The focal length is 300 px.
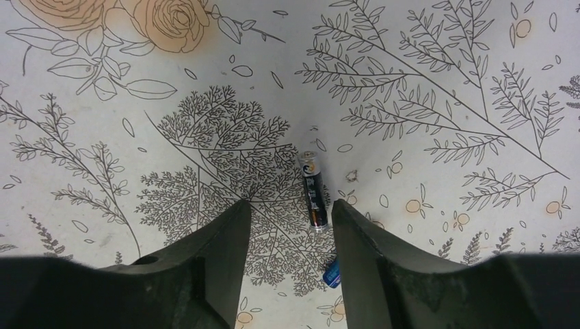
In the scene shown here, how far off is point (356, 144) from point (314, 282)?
8.7 cm

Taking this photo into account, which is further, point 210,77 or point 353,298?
point 210,77

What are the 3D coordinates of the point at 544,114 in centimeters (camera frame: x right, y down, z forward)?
(12.9, -2.7, 15.0)

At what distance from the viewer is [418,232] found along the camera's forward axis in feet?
0.56

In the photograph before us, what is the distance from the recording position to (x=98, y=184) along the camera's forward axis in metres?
0.14

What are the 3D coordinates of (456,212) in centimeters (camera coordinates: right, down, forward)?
(9.3, 2.5, 16.7)

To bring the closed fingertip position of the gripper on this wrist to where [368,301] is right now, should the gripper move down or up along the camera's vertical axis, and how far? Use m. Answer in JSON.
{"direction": "down", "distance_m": 0.017}

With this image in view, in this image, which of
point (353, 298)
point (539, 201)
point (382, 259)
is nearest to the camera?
point (382, 259)

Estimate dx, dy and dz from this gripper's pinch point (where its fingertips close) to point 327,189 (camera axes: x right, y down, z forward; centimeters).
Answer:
(1.9, -0.7, 0.4)

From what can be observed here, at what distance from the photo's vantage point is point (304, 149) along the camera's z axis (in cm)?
14.4

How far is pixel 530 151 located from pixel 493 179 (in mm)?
23

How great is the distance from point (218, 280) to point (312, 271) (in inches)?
3.76

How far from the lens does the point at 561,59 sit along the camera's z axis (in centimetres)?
14.0

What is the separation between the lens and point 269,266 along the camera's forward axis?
0.17m

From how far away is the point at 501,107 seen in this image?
146mm

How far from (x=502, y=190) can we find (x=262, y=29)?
0.15 m

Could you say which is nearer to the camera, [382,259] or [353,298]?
[382,259]

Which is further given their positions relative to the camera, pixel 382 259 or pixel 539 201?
pixel 539 201

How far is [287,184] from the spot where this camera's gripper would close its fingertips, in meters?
0.01

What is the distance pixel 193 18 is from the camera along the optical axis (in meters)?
0.12

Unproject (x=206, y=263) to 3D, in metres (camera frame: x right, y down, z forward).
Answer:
(-0.022, 0.025, 0.076)

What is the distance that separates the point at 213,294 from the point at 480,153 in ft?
0.48

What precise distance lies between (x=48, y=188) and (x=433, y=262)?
16.4 centimetres

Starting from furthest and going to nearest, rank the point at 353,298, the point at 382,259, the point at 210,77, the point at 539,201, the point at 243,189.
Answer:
the point at 539,201 → the point at 243,189 → the point at 210,77 → the point at 353,298 → the point at 382,259

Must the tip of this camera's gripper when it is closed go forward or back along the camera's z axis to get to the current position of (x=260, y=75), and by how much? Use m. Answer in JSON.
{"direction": "back", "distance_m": 0.021}

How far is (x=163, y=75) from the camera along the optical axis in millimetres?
124

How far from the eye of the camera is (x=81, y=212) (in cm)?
14.4
